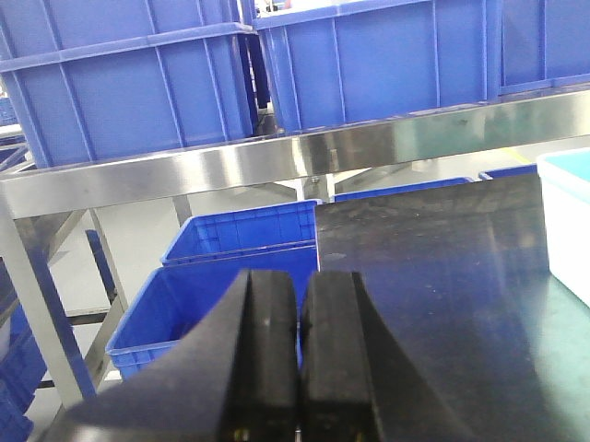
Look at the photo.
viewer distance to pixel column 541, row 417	261mm
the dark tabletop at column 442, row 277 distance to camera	417mm
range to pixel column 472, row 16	616mm
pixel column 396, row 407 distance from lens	69mm
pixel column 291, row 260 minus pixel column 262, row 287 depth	1012mm
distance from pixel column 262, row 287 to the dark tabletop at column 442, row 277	346mm
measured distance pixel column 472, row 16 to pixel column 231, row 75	333mm
